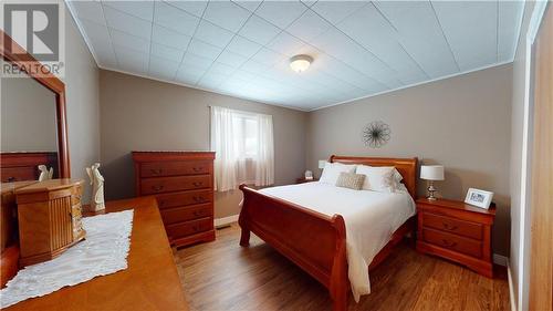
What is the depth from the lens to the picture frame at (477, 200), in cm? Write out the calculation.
Edges: (466, 194), (492, 201)
Actual size across the view ≈ 31.3 cm
Size in the image = √((492 - 466)² + (201 - 194)²) = 27 px
Focal length ≈ 190 px
Depth = focal length · actual size / size in the image = 190 · 31.3 / 27 = 220.3 cm
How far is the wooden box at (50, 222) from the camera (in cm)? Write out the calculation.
Edges: (50, 180), (50, 259)
Actual size across the view ≈ 31.9 cm
Size in the image = 259 - 180 = 79 px
Depth = focal length · actual size / size in the image = 190 · 31.9 / 79 = 76.7 cm
